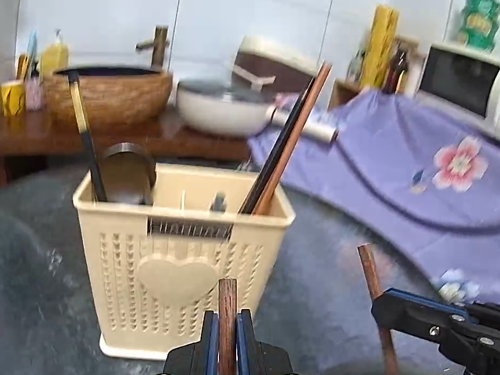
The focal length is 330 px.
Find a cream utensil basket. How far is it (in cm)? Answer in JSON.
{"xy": [158, 261], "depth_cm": 21.4}
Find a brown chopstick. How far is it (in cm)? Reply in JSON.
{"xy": [374, 290], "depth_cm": 16.8}
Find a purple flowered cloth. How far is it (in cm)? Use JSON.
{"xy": [482, 227], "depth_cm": 59.9}
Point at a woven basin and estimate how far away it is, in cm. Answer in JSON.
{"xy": [119, 95], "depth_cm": 72.7}
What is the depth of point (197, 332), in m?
0.264
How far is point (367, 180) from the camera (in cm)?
80.1
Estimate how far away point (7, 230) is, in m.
0.391
